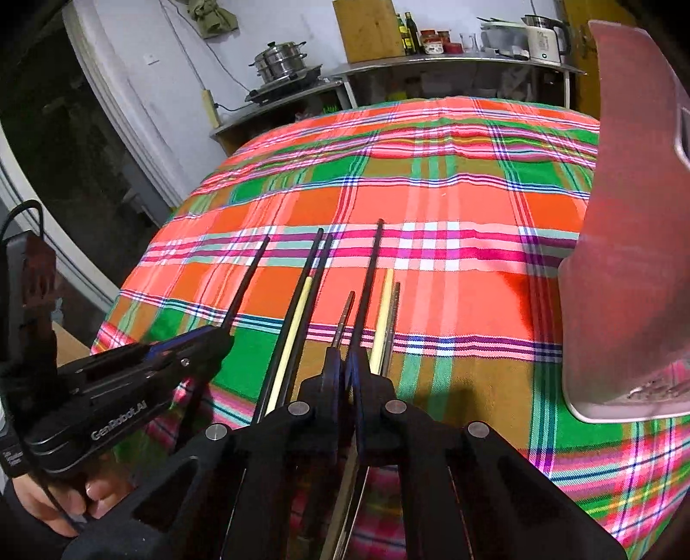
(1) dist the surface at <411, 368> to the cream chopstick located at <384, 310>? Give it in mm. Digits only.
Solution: 36
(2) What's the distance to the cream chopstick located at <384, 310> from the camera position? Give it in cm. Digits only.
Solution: 14.3
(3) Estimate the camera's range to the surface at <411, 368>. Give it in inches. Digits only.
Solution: 4.7
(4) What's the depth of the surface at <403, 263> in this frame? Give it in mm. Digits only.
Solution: 158
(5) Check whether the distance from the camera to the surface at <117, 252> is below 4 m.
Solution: yes
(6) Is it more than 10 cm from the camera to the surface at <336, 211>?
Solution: yes
